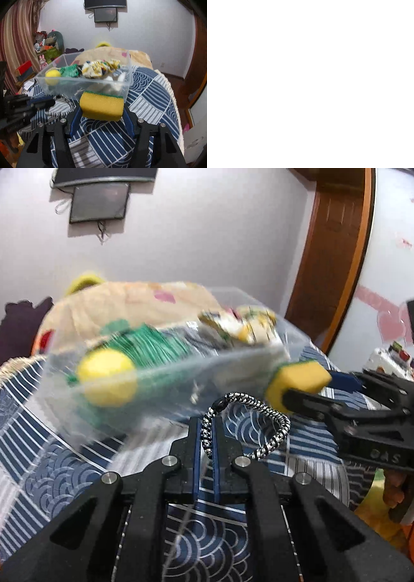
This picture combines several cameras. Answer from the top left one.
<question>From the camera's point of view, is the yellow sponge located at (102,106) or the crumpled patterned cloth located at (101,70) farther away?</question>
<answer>The crumpled patterned cloth.</answer>
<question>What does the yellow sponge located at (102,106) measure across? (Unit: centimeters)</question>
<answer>3.9 cm.</answer>
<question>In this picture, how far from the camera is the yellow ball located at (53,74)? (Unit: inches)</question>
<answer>7.3 in.</answer>
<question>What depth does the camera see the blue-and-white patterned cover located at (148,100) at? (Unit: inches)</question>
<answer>6.2 in.</answer>
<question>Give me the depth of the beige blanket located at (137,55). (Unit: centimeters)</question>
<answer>67.1 cm.</answer>
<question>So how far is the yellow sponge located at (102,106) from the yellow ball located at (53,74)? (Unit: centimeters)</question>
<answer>16.4 cm.</answer>
